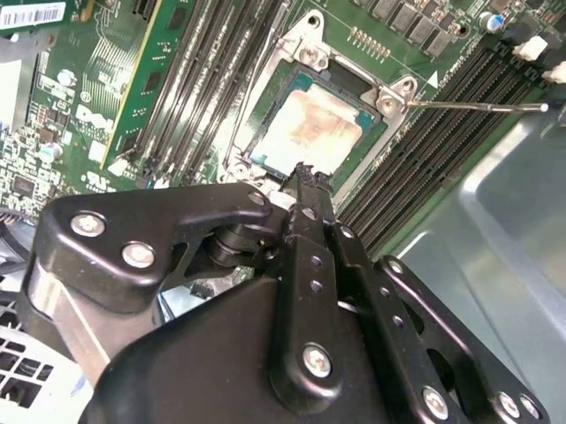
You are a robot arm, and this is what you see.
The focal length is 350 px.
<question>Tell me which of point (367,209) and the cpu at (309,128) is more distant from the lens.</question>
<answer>Between point (367,209) and the cpu at (309,128), the one lying at greater depth is point (367,209).</answer>
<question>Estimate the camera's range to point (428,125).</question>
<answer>The distance between the lens and point (428,125) is 18.3 centimetres.</answer>
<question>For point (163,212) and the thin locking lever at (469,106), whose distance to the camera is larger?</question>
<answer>As for point (163,212) and the thin locking lever at (469,106), the farther away is the thin locking lever at (469,106).</answer>
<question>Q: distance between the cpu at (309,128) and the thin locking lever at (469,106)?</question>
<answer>The real-world distance between the cpu at (309,128) and the thin locking lever at (469,106) is approximately 7.8 centimetres.</answer>
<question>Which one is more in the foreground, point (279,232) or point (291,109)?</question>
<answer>In the depth comparison of point (279,232) and point (291,109), the closer one is point (279,232).</answer>
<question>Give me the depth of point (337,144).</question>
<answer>The depth of point (337,144) is 18.2 centimetres.</answer>
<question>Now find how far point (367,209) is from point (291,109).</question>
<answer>Point (291,109) and point (367,209) are 7.9 centimetres apart.</answer>
